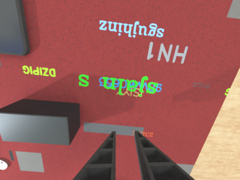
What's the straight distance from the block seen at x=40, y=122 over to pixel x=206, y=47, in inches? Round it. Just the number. 9
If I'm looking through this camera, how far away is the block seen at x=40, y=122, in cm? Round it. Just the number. 12
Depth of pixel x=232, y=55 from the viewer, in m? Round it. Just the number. 0.13
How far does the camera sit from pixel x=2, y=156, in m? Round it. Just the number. 0.18
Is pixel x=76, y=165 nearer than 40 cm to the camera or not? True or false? true
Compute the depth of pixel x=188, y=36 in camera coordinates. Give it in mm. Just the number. 125
